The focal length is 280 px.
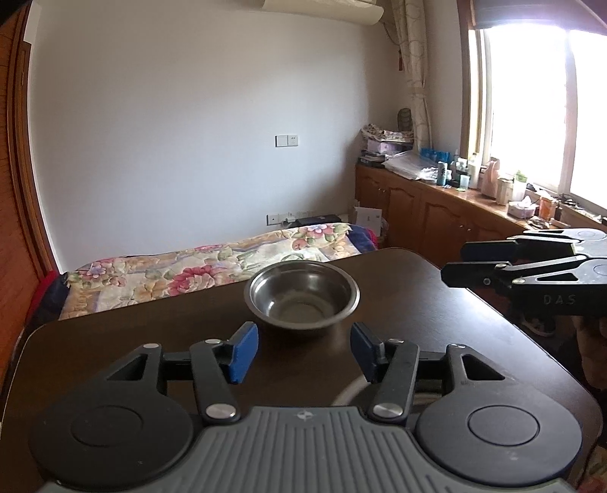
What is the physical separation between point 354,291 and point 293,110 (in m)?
1.80

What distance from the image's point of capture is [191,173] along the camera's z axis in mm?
1689

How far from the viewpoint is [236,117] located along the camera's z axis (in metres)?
1.63

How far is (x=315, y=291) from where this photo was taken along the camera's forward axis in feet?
1.19

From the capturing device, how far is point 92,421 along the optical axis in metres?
0.05

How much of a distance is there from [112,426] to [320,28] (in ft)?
7.40

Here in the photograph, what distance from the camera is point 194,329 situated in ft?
1.00

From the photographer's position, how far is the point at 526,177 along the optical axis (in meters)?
1.12

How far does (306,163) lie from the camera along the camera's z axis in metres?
1.95

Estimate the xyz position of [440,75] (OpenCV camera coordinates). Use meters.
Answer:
(0.900, -1.288, 1.462)

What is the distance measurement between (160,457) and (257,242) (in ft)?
4.21

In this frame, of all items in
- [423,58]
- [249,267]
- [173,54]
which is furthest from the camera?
[423,58]

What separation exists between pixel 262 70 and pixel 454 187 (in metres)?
1.42

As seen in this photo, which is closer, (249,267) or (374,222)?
(249,267)

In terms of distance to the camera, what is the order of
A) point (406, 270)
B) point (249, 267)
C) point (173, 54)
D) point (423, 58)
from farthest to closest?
point (423, 58), point (173, 54), point (249, 267), point (406, 270)

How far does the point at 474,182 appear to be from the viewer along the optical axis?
4.717ft

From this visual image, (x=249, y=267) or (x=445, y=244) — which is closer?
(x=249, y=267)

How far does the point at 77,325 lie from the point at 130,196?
164.0cm

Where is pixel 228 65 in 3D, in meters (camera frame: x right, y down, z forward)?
(-0.517, -1.278, 1.447)

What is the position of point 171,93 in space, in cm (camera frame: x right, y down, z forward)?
(-86.1, -107.2, 139.8)

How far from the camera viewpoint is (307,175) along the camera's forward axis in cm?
199.5

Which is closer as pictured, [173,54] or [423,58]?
[173,54]

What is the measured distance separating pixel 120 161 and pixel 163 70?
0.65 meters
